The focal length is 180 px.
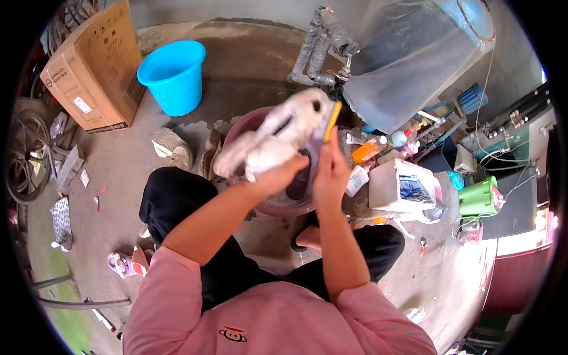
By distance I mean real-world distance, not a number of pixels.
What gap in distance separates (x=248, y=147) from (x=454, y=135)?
2.95m

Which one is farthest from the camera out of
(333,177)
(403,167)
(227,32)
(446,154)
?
(227,32)

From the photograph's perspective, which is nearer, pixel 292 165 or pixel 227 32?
pixel 292 165

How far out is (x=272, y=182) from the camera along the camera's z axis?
24.6 cm

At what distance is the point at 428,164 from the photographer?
3.086 feet

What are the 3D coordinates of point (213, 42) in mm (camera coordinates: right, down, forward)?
(-542, -1001, 1066)

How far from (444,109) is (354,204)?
7.817 feet

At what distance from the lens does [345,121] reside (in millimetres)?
1077

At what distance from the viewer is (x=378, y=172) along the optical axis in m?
0.66

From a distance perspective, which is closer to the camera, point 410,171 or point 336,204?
point 336,204

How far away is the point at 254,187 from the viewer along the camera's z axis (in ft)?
0.80

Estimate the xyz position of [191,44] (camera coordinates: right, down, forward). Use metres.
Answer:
(-0.414, -0.572, 0.586)

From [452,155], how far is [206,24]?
6.952 feet

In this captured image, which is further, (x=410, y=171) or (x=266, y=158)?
(x=410, y=171)

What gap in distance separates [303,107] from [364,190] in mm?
577

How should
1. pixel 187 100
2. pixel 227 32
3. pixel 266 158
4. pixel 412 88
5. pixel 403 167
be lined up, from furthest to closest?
pixel 227 32 → pixel 187 100 → pixel 403 167 → pixel 412 88 → pixel 266 158

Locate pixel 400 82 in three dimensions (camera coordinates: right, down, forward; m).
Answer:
(0.385, -0.296, 0.457)

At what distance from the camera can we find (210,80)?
3.090ft

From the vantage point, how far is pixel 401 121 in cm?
58.5

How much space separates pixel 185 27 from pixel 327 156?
168.0 cm

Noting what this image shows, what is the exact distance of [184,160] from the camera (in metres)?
0.67

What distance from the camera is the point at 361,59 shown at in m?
0.55

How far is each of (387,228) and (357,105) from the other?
47.8 centimetres
